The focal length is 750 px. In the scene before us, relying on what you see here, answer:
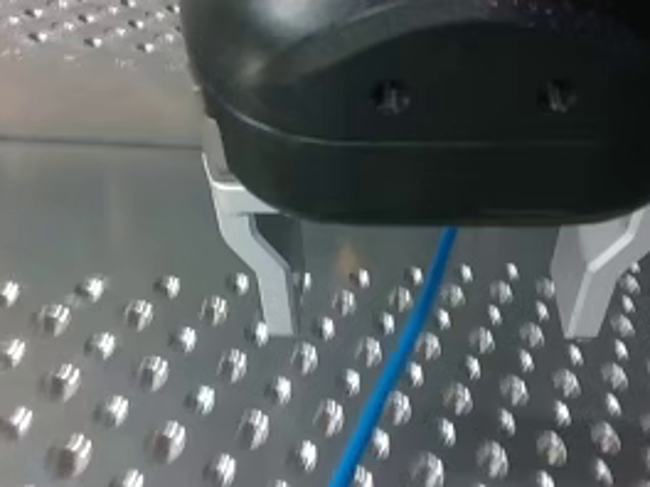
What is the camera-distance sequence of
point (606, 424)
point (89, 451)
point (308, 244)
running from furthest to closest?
point (308, 244), point (606, 424), point (89, 451)

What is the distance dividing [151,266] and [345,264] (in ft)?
0.197

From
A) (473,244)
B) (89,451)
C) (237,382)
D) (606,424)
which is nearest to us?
(89,451)

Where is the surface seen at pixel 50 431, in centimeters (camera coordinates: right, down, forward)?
(-5.9, 4.1, 16.5)

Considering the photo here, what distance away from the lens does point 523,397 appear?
0.691ft

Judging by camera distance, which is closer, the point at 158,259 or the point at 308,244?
the point at 158,259

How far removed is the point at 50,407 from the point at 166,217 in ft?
0.257

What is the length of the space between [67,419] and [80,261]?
5.3 centimetres

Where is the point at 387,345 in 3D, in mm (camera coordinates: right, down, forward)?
(18, 29, 214)

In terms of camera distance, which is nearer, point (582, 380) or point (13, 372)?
point (13, 372)

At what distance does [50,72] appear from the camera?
0.281m

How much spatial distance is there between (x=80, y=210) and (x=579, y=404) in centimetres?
15.7

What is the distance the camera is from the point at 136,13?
33.8 cm

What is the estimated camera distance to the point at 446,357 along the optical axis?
216 millimetres

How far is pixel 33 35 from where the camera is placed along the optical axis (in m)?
0.300

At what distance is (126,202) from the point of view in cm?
23.4

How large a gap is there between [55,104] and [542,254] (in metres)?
0.180

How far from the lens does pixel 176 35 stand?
0.332m

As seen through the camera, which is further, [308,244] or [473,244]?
[473,244]

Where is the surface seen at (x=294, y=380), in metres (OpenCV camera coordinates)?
(-0.008, 0.036, 0.194)

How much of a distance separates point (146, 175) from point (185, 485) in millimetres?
116

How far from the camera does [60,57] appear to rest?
0.291 meters

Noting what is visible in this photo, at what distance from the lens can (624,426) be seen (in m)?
0.212
